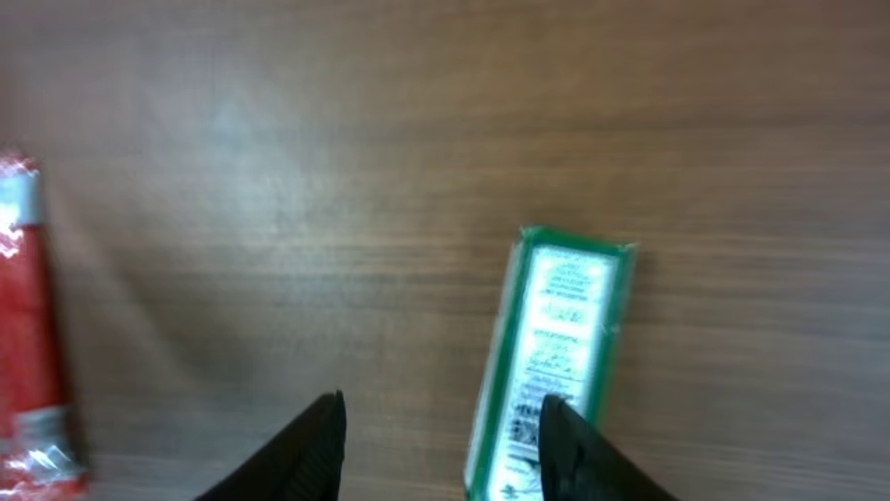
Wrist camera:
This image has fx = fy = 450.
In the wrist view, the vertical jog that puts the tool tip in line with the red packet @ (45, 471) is 0.097 m down.
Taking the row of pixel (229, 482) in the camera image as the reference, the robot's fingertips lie above it.
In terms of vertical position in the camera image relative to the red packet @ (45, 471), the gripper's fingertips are further up.
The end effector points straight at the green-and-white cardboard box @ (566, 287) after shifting 0.038 m right and 0.004 m up.
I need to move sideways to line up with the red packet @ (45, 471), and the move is 0.172 m left.
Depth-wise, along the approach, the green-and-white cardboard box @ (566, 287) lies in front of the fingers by 0.048 m.
